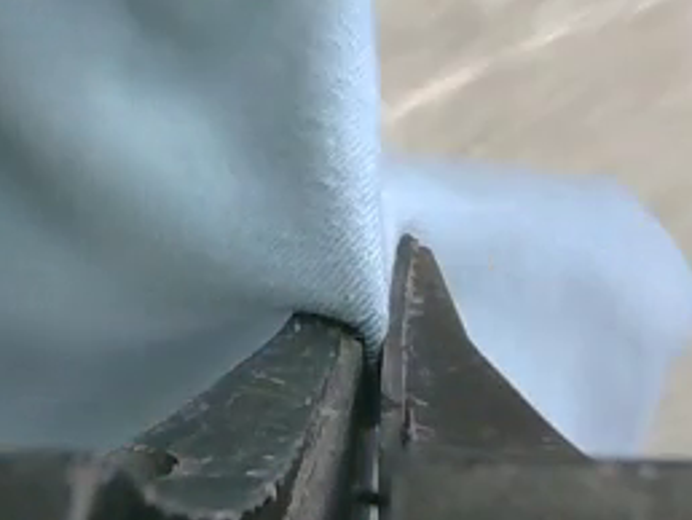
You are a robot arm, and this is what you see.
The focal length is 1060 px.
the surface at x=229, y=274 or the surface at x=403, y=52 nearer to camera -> the surface at x=229, y=274
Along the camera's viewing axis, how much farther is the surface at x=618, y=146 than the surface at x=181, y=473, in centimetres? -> The surface at x=618, y=146 is 59.7 cm farther back.
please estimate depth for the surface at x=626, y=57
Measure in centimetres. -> The depth is 68.4 cm.
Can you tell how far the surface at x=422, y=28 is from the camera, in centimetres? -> About 60.9 cm from the camera.
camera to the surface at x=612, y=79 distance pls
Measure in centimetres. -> It's roughly 67.7 cm from the lens.
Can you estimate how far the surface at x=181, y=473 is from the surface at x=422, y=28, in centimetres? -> I'd say 55.8 cm.
